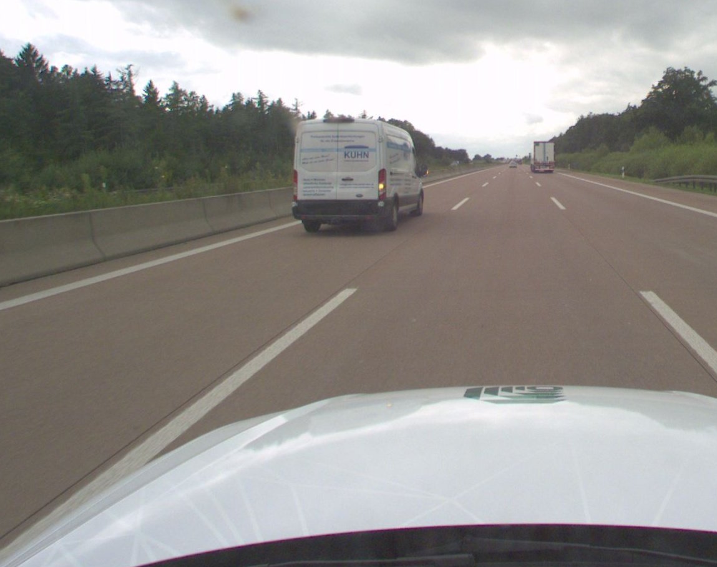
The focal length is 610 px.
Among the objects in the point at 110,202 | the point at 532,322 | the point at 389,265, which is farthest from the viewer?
the point at 110,202

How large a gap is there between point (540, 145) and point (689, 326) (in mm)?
68467

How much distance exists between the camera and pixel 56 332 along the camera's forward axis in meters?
6.64

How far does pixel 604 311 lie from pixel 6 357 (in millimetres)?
5175

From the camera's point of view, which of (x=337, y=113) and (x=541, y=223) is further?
(x=541, y=223)

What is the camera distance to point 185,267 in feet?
33.3

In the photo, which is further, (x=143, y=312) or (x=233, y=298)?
(x=233, y=298)

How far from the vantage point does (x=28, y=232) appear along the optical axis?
9.77 meters

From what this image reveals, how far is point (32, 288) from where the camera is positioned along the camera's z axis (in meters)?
8.92

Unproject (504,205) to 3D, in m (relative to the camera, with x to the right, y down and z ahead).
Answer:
(5.01, -2.52, 20.21)

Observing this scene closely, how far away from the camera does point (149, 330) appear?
21.2ft

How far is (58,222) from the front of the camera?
33.9 ft

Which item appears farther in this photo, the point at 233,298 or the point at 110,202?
the point at 110,202

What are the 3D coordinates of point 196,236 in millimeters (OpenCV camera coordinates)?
(-3133, -1033, 13606)

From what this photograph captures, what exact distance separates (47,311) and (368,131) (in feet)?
18.9

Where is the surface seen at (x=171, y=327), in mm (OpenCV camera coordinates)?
(-1660, 348, 6526)

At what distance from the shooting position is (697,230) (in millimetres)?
11645

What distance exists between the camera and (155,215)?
12601mm

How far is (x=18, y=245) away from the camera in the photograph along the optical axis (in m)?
9.62

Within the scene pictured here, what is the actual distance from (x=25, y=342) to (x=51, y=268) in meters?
3.83

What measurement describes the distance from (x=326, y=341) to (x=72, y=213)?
272 inches

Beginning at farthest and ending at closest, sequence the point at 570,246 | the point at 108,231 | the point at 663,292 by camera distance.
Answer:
the point at 108,231, the point at 570,246, the point at 663,292

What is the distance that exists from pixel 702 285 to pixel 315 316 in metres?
4.48
